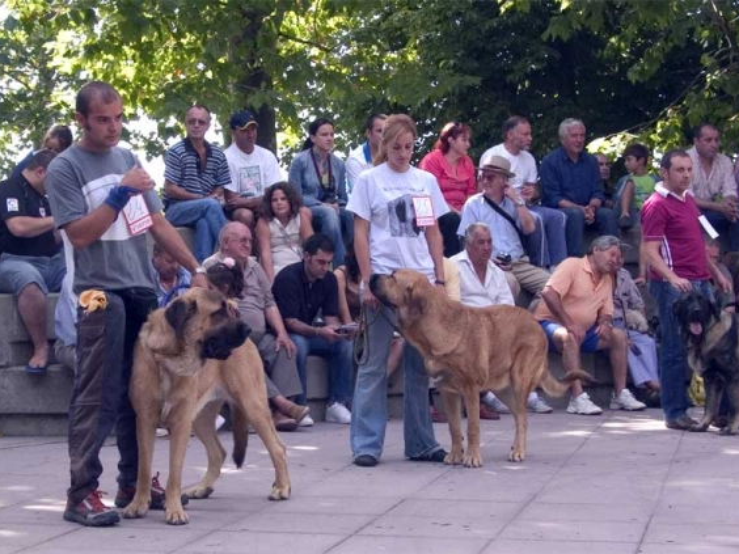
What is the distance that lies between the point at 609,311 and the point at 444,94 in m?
9.40

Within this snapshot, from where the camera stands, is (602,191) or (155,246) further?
(602,191)

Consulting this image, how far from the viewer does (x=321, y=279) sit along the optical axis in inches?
463

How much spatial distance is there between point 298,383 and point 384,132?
2.89 m

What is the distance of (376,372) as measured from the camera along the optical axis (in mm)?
9016

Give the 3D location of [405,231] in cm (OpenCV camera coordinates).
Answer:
(25, -31, 907)

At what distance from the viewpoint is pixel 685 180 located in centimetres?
1058

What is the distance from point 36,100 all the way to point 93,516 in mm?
20043

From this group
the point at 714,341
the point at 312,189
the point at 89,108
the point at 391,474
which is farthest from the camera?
the point at 312,189

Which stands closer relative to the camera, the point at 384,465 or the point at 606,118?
the point at 384,465

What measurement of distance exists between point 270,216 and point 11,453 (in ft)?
11.6

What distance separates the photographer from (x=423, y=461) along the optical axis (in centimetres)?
925

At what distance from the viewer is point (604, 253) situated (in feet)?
40.3

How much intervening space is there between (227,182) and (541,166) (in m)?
3.59

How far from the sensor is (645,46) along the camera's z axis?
891 inches

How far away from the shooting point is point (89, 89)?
6.93 metres

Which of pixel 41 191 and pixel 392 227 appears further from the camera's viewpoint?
pixel 41 191

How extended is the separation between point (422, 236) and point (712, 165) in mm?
6228

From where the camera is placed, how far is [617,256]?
40.5ft

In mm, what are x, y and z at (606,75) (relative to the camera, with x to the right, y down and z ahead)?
(4282, -3654, 24016)

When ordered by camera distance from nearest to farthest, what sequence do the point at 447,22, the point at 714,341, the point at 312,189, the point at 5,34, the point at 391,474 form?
the point at 391,474
the point at 714,341
the point at 312,189
the point at 5,34
the point at 447,22

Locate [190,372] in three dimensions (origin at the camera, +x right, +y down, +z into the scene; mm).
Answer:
(-941, 503, 6977)

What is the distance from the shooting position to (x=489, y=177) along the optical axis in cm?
1298
